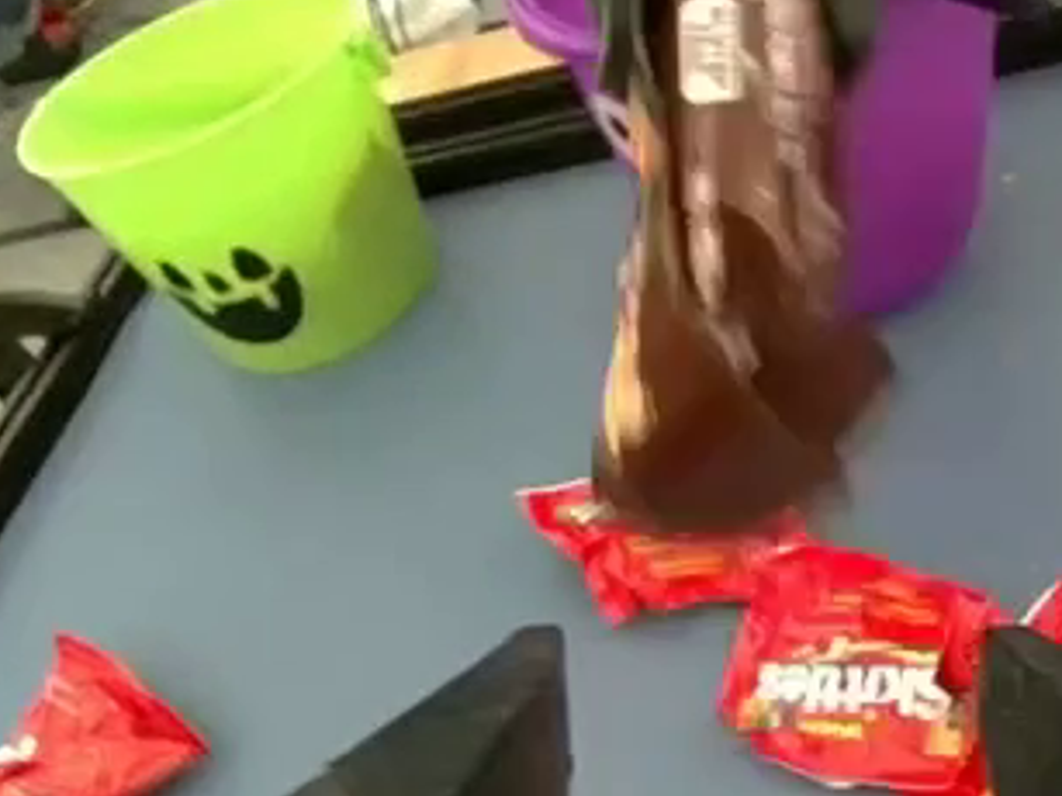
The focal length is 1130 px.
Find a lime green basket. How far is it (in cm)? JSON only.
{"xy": [209, 140], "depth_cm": 40.4}
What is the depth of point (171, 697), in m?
0.375
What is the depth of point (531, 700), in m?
0.087
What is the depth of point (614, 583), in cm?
33.6
